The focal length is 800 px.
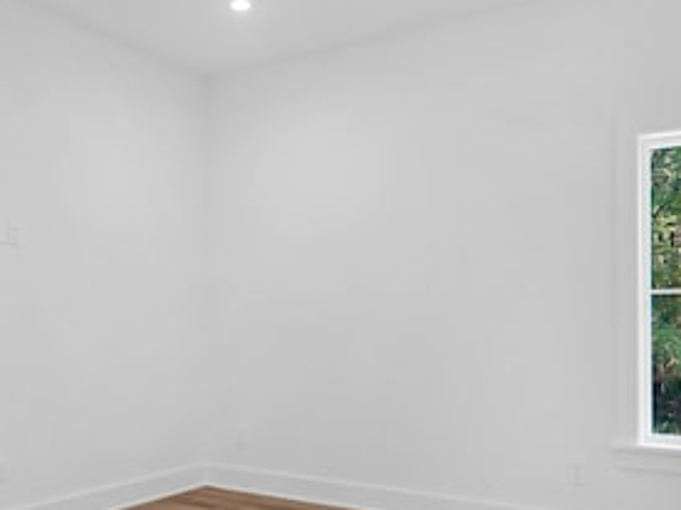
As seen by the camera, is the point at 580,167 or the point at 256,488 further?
the point at 256,488

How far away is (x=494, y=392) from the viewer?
442cm

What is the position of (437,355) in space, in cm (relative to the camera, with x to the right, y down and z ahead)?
(53, 58, 461)

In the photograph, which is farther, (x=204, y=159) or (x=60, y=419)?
(x=204, y=159)

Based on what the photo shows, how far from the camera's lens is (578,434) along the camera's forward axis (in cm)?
417

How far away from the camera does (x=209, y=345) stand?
541 cm

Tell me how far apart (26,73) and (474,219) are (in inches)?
100

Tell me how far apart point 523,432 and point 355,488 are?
1094mm

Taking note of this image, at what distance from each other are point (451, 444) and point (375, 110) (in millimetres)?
2005

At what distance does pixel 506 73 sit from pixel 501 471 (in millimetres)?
2137

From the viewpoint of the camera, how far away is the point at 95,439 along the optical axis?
14.6ft

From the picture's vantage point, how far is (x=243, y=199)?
5.37 meters

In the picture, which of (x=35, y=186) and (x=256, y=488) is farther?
(x=256, y=488)

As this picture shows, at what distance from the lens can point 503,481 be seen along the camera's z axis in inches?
170

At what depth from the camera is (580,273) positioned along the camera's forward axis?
424cm

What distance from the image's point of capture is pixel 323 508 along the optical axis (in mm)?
4729

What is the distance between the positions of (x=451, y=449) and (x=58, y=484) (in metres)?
2.19

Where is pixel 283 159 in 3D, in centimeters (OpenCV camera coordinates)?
(-38, -60, 522)

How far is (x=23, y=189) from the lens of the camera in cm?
412

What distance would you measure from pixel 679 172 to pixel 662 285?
56 cm

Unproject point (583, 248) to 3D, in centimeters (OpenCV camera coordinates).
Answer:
(121, -2, 424)
